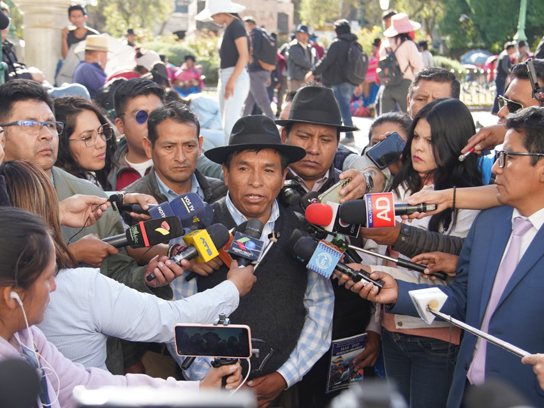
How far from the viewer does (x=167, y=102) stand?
191 inches

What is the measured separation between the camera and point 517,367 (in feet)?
9.26

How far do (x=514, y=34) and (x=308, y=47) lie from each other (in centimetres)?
2669

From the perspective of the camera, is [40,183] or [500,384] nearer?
[500,384]

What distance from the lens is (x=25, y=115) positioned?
354cm

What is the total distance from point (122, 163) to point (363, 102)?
12.4 metres

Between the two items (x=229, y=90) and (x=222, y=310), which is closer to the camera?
(x=222, y=310)

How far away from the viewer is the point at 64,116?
418 cm

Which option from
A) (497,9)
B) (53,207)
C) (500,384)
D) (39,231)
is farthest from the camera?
(497,9)

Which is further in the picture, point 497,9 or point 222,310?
point 497,9

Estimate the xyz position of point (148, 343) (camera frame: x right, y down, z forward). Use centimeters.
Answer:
(-69, 78, 355)

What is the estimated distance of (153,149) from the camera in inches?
161

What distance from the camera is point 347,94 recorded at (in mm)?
10850

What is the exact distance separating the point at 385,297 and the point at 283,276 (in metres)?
0.57

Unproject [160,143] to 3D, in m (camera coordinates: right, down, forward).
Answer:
(-0.70, -0.38, 4.03)

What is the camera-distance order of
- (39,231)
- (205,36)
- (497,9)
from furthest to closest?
(497,9) → (205,36) → (39,231)

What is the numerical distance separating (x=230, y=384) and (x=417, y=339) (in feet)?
4.03

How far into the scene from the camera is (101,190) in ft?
12.0

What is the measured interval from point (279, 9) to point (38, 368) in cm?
4102

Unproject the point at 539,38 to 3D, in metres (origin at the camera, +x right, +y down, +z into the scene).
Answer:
(14.67, -9.10, 36.04)

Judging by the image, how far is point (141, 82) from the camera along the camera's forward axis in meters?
5.03

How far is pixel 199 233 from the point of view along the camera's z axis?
116 inches

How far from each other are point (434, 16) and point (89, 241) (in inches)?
1597
